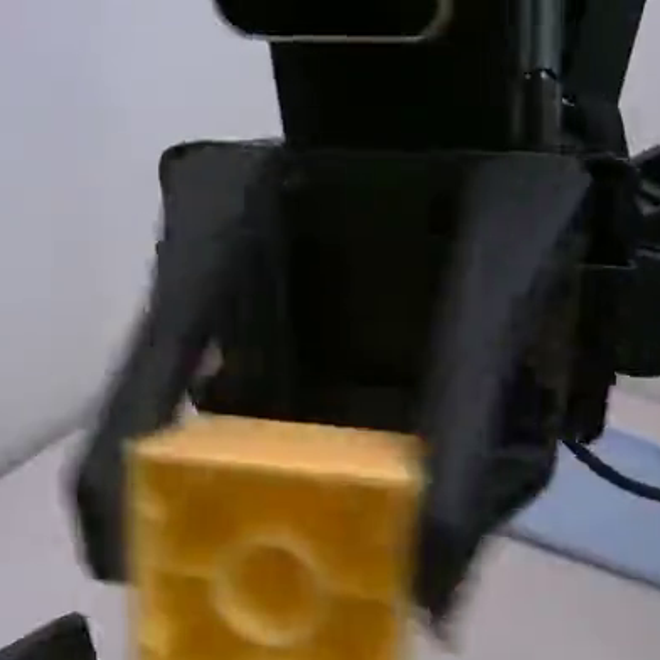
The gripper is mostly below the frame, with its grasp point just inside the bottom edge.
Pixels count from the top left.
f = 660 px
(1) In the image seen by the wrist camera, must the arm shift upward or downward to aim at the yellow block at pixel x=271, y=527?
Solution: up
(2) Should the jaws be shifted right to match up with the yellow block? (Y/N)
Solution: N
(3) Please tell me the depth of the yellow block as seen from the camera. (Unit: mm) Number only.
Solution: 70
